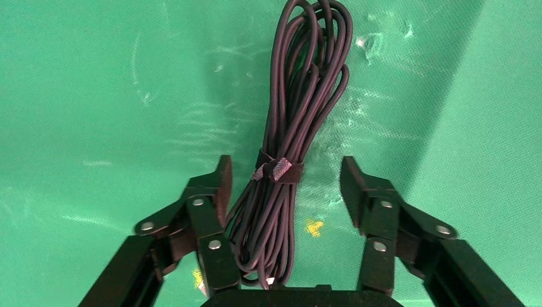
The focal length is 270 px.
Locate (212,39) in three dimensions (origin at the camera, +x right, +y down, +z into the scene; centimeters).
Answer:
(-3.4, -7.0, 16.9)

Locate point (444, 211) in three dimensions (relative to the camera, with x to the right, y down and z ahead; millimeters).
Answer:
(121, 40, 189)

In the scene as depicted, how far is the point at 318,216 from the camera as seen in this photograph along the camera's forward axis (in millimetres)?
198

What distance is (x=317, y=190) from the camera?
0.19 metres

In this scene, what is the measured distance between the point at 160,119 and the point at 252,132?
2.46 inches

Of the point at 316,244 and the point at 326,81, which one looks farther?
the point at 316,244

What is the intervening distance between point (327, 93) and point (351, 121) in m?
0.04

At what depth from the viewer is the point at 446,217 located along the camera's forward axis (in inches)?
7.49

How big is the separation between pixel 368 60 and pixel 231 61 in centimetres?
8.4

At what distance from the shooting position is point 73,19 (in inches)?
6.73

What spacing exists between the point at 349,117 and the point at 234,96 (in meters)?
0.08

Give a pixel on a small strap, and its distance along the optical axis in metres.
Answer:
(280,170), 0.150 metres

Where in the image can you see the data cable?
[287, 128]

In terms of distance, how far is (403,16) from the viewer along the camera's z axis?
6.26 inches

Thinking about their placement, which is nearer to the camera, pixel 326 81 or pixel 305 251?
pixel 326 81

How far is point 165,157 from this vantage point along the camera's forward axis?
19.1cm

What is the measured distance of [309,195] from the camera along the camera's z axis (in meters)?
0.19

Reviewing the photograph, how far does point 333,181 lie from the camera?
0.616ft
